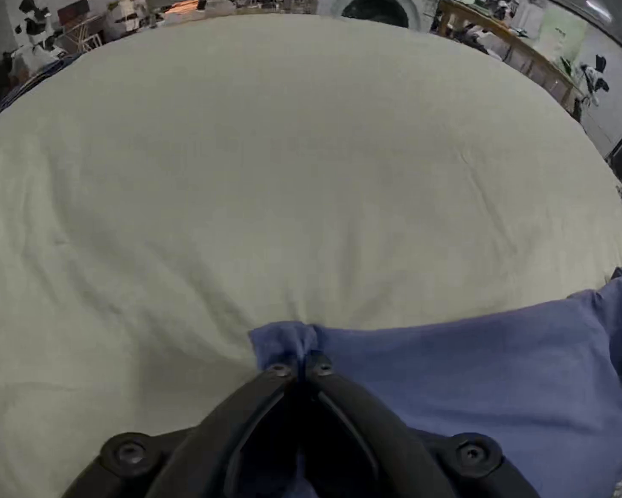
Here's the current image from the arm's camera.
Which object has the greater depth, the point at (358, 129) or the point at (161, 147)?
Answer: the point at (358, 129)
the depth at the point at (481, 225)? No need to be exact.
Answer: 156 millimetres
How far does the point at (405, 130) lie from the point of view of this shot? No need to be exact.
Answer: 179 millimetres
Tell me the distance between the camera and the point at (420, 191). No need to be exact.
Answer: 154 millimetres
